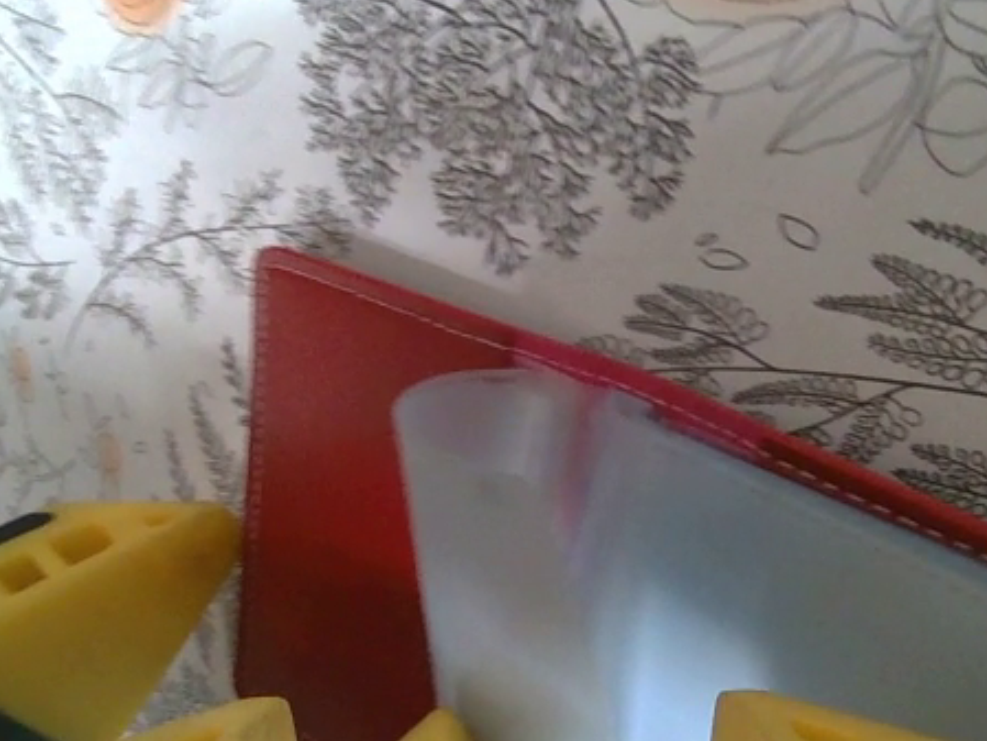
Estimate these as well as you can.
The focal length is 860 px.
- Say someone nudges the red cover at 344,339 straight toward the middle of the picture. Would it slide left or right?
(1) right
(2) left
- 1
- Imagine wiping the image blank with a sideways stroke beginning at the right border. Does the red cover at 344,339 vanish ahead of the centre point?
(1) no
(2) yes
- 1
